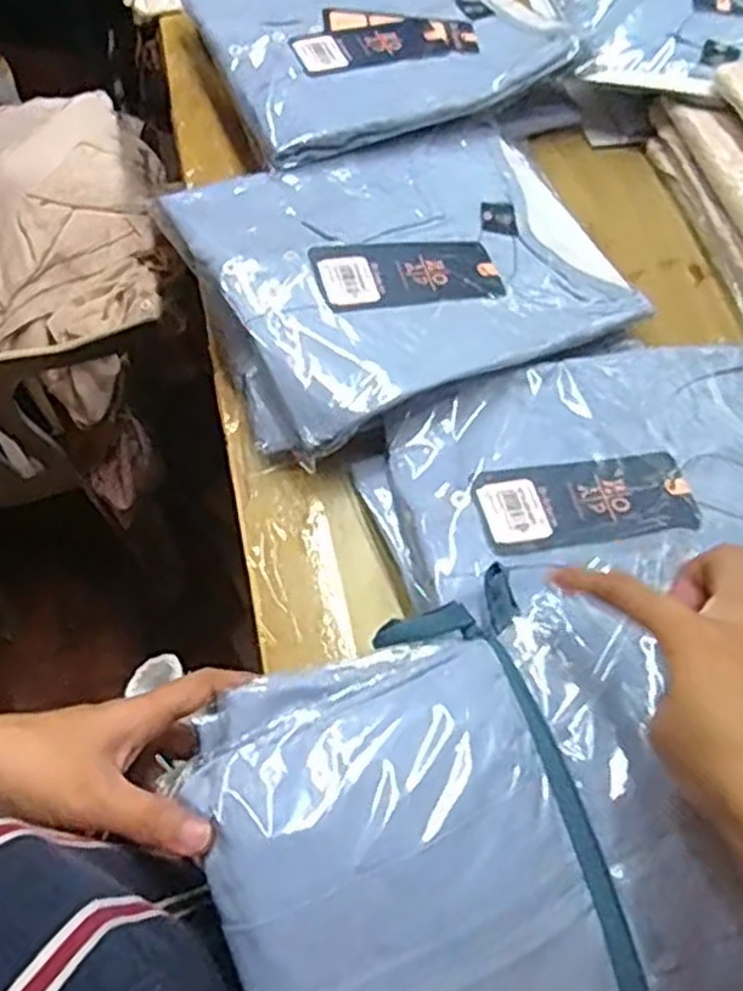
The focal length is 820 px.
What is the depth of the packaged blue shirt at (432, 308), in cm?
52.2
